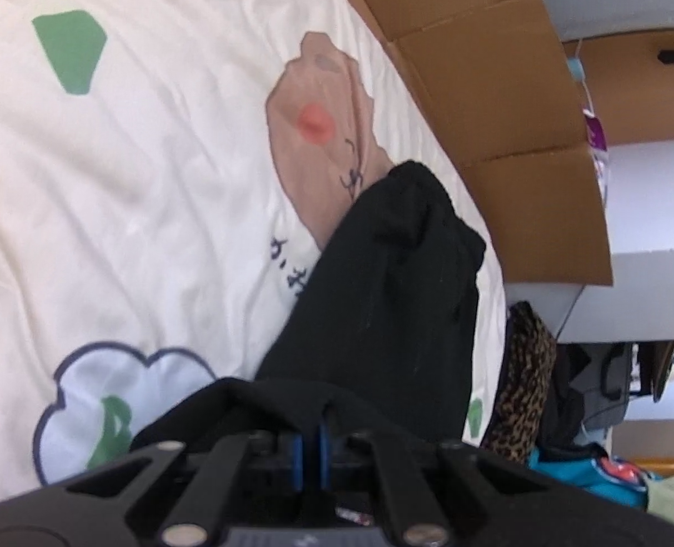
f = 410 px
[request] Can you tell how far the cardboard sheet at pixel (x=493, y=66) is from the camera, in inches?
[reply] 18.8 inches
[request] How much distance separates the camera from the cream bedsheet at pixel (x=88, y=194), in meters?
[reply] 0.159 meters
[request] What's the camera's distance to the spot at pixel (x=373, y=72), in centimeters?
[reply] 39.7 centimeters
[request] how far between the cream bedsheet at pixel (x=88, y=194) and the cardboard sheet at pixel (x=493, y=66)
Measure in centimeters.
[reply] 51.3 centimeters
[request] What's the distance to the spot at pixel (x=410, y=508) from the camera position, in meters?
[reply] 0.063 meters
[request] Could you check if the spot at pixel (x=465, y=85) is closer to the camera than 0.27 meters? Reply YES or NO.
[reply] NO
